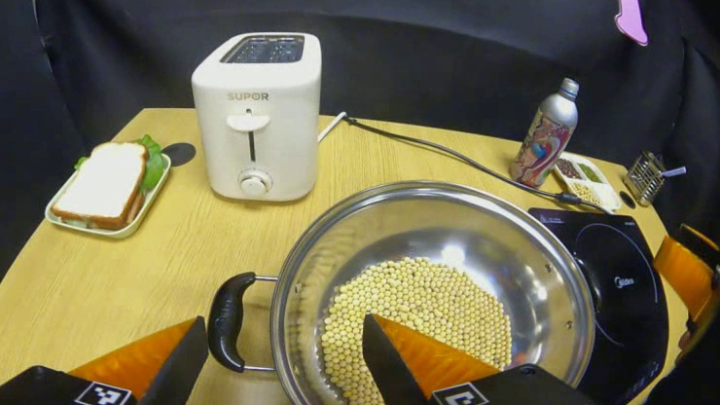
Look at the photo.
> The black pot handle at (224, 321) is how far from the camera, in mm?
around 155 mm
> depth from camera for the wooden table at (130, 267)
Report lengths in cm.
around 22.4 cm
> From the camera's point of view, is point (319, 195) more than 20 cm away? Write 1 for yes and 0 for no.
1
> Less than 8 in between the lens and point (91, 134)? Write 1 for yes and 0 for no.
0
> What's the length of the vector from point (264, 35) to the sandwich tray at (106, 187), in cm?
around 29.8 cm
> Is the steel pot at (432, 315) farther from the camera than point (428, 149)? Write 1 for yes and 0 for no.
0
